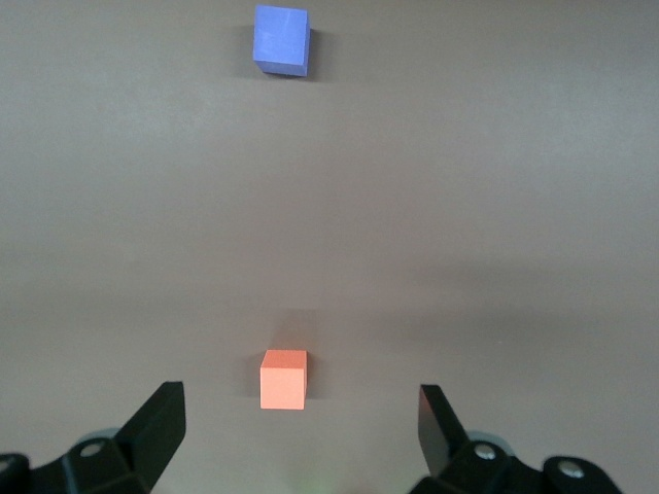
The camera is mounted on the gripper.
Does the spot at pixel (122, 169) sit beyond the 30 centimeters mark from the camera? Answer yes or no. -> Yes
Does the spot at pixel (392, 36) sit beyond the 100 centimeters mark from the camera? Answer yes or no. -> No
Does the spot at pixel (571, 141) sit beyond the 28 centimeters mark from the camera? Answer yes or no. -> Yes
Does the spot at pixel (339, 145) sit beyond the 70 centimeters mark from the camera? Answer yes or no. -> No
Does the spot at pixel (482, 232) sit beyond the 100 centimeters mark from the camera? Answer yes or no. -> No
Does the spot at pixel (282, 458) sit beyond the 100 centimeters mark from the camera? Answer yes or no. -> No
